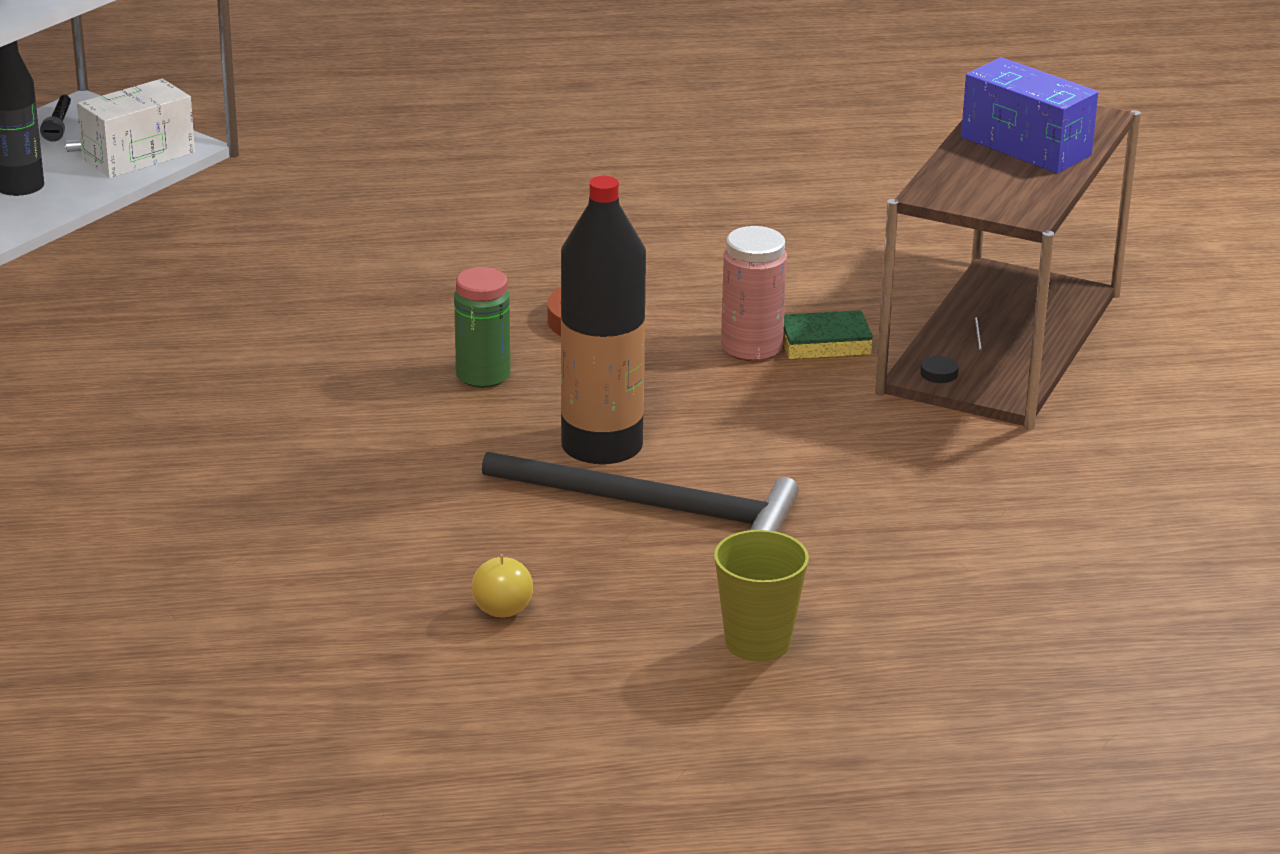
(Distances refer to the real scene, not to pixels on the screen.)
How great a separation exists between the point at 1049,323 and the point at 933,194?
0.301 m

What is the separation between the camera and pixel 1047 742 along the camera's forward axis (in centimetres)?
258.8

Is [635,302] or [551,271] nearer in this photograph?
[635,302]

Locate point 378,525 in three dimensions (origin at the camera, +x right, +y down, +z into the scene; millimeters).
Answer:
(-268, 101, 2887)

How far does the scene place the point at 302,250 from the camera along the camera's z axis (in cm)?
340.7

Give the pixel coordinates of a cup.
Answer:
(760,591)

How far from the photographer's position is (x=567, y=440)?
9.851 ft

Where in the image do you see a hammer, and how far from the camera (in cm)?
(649, 491), 291.0 cm

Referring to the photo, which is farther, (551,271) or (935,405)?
(551,271)

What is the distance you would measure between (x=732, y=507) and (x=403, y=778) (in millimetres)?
526

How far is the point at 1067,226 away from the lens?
3490mm

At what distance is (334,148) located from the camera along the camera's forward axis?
3654 millimetres

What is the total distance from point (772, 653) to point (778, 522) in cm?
21.4

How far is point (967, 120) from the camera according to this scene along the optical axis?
10.281ft

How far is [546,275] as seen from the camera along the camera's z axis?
11.025ft

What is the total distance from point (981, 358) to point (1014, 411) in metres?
0.119

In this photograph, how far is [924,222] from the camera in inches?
137.56

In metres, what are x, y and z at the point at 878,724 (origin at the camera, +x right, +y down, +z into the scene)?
(0.221, 0.275, 2.608)

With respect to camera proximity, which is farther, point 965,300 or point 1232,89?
point 1232,89
